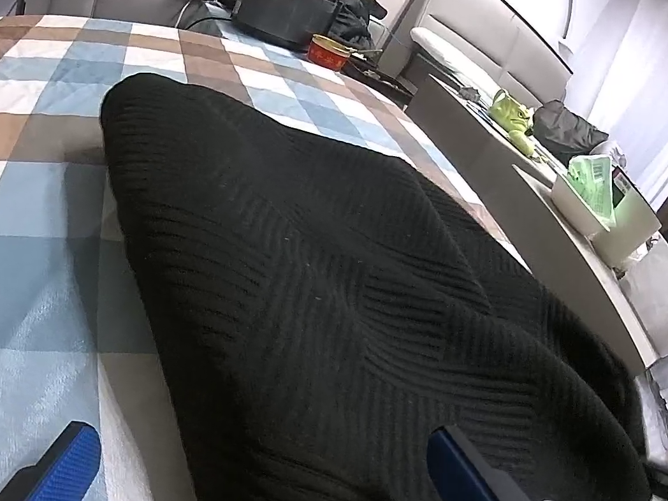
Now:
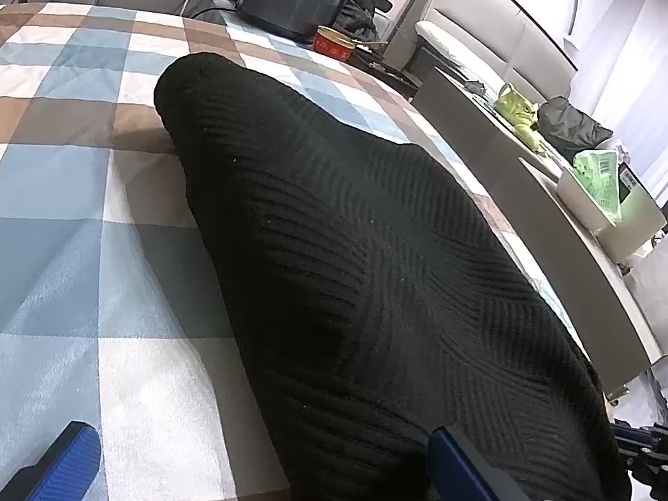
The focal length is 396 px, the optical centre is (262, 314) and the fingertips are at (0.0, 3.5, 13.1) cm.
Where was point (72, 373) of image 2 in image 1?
[73, 387]
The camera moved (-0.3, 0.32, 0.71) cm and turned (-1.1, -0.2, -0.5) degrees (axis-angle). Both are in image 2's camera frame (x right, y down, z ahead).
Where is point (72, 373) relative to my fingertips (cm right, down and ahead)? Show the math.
In image 1: (73, 387)
Lens distortion: too large to triangulate
Depth by eye ≈ 14.0 cm
Right of the camera ≈ -7.4 cm
Down from the camera ≈ 2.3 cm
From the fingertips = (right, down, depth) - fingertips = (-7.4, 2.3, 14.0) - (0.0, 3.5, 13.1) = (-7.4, -1.2, 0.9) cm
If I closed now, would that point be between the fingertips? no
